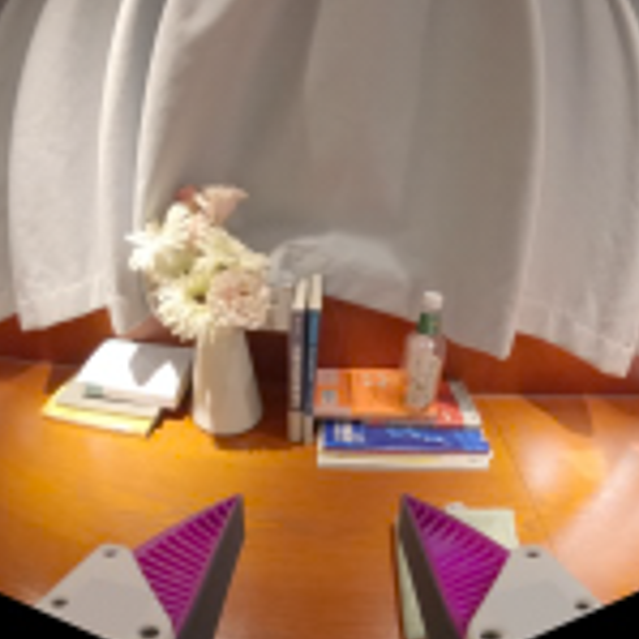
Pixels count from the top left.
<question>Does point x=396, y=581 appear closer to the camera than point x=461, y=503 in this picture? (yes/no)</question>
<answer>Yes</answer>
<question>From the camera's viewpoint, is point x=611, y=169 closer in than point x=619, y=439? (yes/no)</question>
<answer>Yes</answer>
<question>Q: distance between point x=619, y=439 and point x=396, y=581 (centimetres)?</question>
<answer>62.0</answer>
